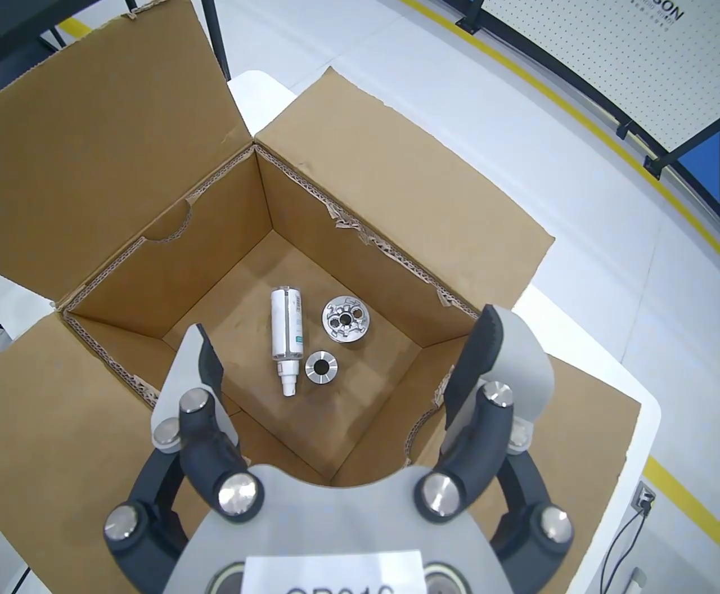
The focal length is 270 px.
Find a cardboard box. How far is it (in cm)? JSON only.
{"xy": [156, 221], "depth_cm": 24.7}
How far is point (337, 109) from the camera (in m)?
0.287
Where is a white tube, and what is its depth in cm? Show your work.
Location: (286, 306)
Edge pixels: (286, 286), (288, 396)
Size in the image = sqrt((288 - 286)^2 + (396 - 286)^2) = 110 px
Real size ≈ 13.9 cm
Depth = focal length * real size / size in the image = 270 * 13.9 / 110 = 34.1 cm
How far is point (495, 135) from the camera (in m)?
1.416
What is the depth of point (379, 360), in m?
0.386
